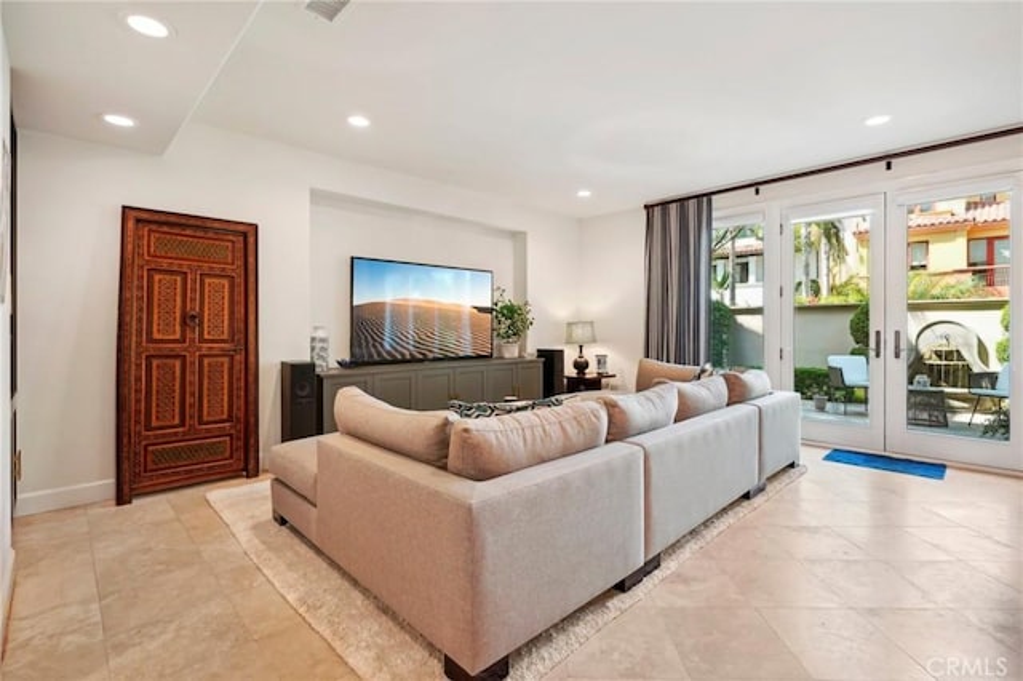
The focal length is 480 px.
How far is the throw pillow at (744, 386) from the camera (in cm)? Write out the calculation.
Endpoints: (727, 388), (769, 379)
True size ≈ 30.2 cm
Apparent size = √((769 - 727)² + (388 - 379)²) = 43 px
Depth = focal length × true size / apparent size = 480 × 30.2 / 43 = 337.1 cm
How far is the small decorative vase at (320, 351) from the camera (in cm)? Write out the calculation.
Endpoints: (318, 325), (321, 371)
True size ≈ 39.9 cm
Apparent size = √((321 - 318)² + (371 - 325)²) = 46 px
Depth = focal length × true size / apparent size = 480 × 39.9 / 46 = 416.3 cm
